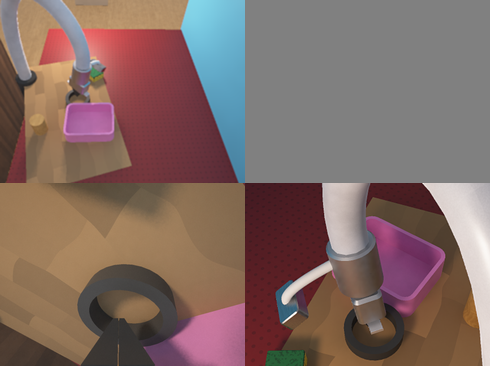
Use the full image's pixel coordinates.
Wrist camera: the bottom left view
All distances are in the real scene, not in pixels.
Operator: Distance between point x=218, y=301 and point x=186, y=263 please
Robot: The Euclidean distance from point x=218, y=301 to point x=186, y=263 measures 2.2 inches.
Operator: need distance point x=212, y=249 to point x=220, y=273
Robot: The real-world distance between point x=212, y=249 and point x=220, y=273 is approximately 1.0 inches.
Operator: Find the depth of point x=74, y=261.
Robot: In camera coordinates, point x=74, y=261 has a depth of 5.4 inches.
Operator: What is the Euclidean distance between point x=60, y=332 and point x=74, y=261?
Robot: Point x=60, y=332 and point x=74, y=261 sit about 5.8 inches from each other.
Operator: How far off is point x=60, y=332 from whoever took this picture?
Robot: The image puts point x=60, y=332 at a depth of 8.7 inches.
